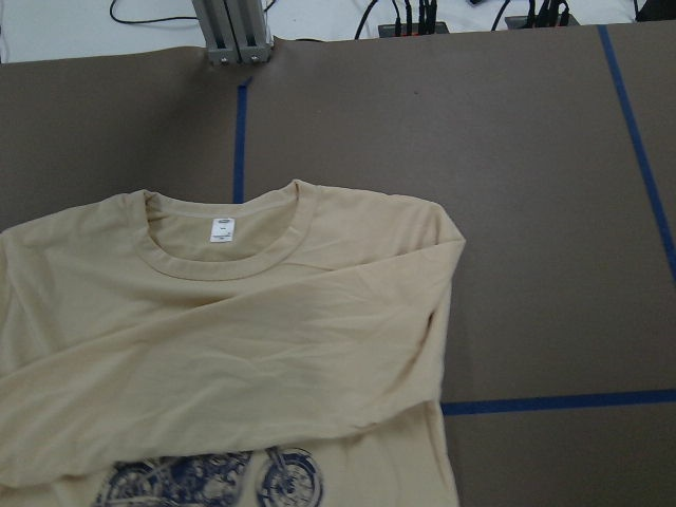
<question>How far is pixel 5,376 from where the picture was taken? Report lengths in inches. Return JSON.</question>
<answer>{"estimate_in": 16.3}</answer>
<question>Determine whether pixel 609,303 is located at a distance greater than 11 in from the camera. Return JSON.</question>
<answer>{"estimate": true}</answer>
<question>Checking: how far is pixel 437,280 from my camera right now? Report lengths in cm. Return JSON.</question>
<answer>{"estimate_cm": 43.4}</answer>
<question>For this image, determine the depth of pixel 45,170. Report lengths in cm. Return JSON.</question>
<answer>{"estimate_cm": 49.5}</answer>
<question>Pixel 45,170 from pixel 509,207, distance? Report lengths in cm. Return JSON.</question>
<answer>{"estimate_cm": 46.2}</answer>
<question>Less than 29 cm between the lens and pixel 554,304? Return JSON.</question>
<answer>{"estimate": false}</answer>
